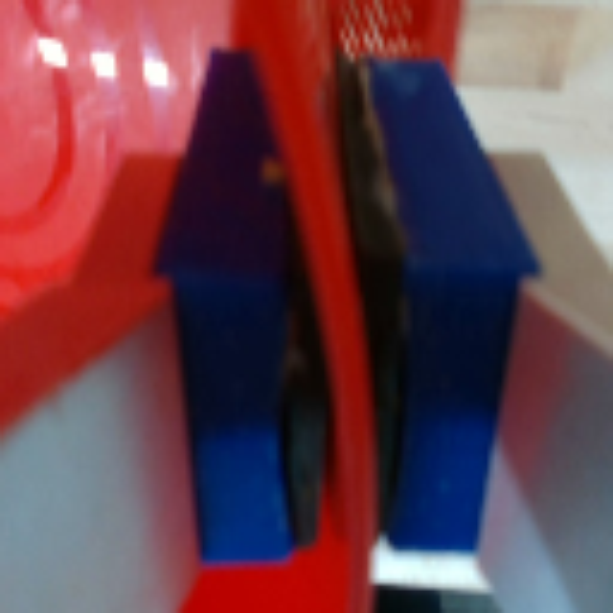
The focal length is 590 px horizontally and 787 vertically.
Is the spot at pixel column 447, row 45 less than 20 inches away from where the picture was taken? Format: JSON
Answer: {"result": true}
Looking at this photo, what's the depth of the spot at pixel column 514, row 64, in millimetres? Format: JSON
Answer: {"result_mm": 305}
